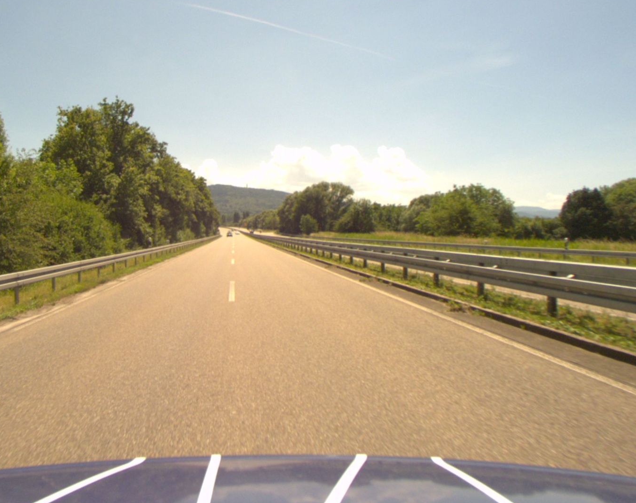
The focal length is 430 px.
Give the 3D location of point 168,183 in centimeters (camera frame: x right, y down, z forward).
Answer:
(-1724, -769, 4597)

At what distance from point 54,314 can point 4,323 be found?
127 cm

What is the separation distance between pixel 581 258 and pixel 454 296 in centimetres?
2044

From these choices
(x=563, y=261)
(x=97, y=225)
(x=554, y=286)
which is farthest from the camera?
(x=563, y=261)

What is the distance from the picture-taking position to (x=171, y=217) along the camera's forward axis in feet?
148

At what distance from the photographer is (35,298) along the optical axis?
33.1 feet

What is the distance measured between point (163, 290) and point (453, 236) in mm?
39444

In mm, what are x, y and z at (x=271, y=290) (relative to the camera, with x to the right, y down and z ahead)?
(-1414, 1083, 11906)

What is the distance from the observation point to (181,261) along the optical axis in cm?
2422

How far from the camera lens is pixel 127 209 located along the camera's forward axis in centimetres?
2930

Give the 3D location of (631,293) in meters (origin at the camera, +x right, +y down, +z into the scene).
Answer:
(4.10, 0.56, 7.12)

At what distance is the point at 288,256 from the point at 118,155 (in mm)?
17562

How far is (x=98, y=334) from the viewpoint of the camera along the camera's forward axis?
6.67 metres

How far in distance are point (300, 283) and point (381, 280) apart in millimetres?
2342

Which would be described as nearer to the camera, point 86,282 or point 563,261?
point 86,282

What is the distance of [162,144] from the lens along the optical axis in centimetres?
4022

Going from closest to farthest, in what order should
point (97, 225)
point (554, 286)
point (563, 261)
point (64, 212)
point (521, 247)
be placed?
1. point (554, 286)
2. point (64, 212)
3. point (97, 225)
4. point (563, 261)
5. point (521, 247)

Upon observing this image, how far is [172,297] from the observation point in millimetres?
10623

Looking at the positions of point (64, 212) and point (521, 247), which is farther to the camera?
point (521, 247)

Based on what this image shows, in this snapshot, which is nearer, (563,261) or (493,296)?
(493,296)

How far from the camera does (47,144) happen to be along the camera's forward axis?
3209 centimetres

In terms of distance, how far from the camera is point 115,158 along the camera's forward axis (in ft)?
103

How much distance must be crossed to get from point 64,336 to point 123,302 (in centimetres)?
341
